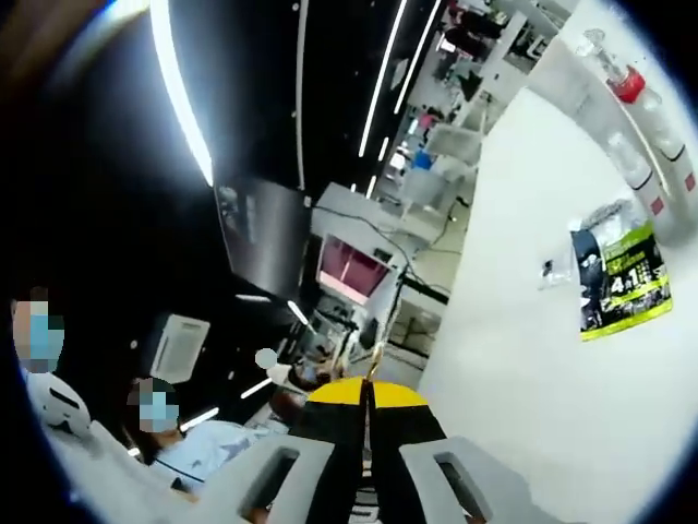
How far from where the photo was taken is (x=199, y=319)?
2412mm

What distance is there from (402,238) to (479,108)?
2707 millimetres

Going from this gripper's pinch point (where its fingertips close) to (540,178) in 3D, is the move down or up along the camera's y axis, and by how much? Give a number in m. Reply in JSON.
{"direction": "up", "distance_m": 0.241}

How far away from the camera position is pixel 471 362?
33.7cm

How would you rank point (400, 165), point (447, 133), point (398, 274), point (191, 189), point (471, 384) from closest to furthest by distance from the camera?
1. point (471, 384)
2. point (398, 274)
3. point (447, 133)
4. point (191, 189)
5. point (400, 165)

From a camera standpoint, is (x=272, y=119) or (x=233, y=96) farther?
(x=272, y=119)

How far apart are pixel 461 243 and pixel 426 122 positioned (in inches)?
150.17

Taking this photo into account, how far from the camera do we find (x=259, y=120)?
202.2cm

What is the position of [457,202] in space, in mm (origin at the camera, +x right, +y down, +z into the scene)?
(1149, -879, 2589)

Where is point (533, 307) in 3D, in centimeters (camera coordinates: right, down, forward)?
(23.1, 4.6, 25.1)

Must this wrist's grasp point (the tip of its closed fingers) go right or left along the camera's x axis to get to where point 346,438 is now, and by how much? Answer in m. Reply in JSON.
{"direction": "left", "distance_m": 0.017}

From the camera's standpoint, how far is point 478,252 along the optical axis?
0.506m

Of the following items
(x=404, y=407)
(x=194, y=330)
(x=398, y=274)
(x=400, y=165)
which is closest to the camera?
(x=404, y=407)

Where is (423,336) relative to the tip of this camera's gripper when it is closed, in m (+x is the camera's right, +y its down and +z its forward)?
(0.567, 0.556, 2.013)

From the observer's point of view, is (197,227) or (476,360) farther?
(197,227)

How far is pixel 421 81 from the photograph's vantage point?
384.6 cm

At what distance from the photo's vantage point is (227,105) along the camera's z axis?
149.8 cm

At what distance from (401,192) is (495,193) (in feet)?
7.483

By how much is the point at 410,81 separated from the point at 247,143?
14.151 feet

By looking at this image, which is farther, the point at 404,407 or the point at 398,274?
the point at 398,274

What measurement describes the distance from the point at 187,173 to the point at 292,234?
1822 mm

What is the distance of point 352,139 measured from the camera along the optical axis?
14.663 ft

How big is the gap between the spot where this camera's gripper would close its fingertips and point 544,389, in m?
0.200

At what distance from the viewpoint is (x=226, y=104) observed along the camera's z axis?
4.847 feet

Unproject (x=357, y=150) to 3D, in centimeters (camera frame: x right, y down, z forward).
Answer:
(-16.4, -287.9, 482.8)

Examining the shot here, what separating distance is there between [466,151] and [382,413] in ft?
6.663

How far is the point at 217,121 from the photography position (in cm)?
152.5
